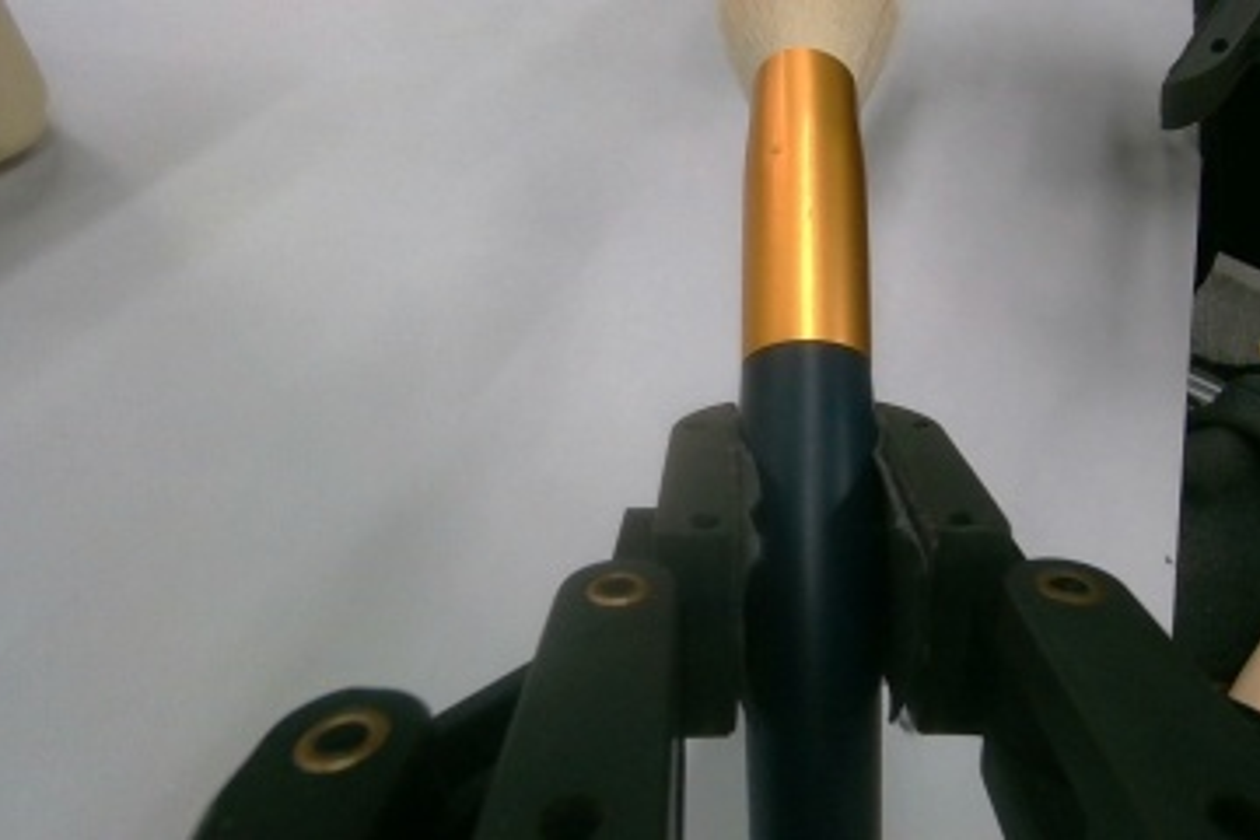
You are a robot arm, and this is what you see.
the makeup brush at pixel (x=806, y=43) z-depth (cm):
9.7
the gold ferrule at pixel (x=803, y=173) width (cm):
1.4
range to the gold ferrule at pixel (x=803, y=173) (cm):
8.9
